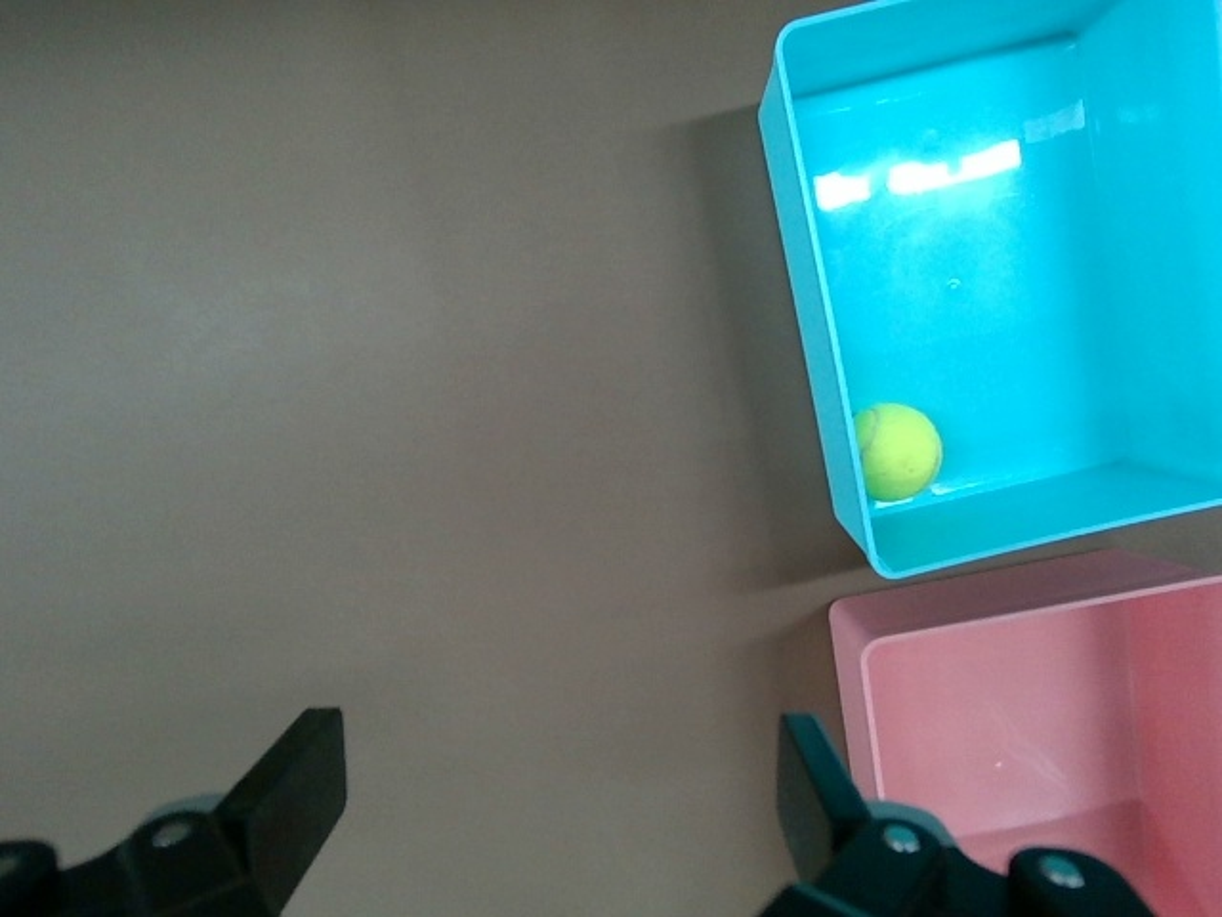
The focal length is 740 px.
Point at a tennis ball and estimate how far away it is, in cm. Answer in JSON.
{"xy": [898, 438], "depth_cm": 47.2}
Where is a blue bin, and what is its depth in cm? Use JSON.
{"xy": [995, 170], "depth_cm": 49.9}
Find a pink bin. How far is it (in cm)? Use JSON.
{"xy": [1037, 702], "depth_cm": 55.2}
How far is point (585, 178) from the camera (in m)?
0.495
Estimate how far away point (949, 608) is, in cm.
47.4
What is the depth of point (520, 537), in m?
0.529
